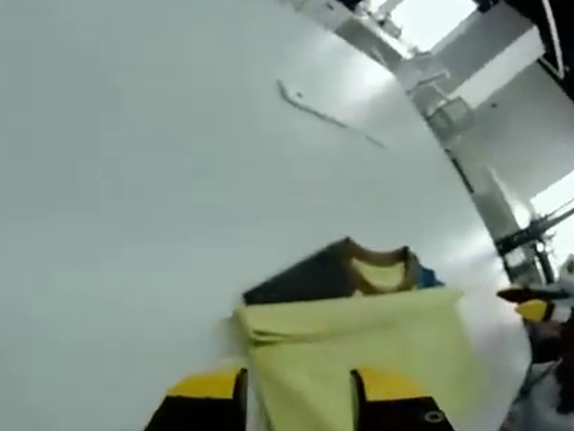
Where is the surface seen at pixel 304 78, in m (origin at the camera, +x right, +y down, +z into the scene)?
(0.030, -0.247, 0.508)

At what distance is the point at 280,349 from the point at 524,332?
0.845 meters

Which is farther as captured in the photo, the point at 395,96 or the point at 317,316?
the point at 395,96

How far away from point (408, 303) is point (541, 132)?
202.48 inches

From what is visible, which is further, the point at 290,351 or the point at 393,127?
the point at 393,127

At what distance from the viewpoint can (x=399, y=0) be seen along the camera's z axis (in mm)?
5299

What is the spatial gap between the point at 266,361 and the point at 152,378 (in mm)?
75

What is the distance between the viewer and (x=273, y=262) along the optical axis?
24.6 cm

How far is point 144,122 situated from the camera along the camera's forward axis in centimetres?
24.2

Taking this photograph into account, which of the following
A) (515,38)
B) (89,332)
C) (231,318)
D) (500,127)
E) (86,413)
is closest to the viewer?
(86,413)

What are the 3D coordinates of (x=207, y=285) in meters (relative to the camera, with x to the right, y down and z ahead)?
(-0.055, 0.047, 0.201)

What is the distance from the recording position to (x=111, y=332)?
0.145 m

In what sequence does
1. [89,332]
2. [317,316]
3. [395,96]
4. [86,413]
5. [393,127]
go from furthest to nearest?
[395,96] > [393,127] > [317,316] > [89,332] > [86,413]

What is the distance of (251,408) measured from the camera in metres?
0.167

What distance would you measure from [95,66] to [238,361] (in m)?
0.304

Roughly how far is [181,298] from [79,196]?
3.98 inches

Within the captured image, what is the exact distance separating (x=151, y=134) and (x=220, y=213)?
3.74 inches

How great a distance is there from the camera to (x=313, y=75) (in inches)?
21.45

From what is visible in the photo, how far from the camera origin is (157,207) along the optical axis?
0.688 ft

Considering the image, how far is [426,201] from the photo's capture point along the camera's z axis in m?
0.547

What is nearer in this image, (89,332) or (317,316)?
(89,332)

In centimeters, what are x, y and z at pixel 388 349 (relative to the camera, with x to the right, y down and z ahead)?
(9.7, 12.7, 25.9)

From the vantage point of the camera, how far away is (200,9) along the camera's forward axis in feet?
1.467
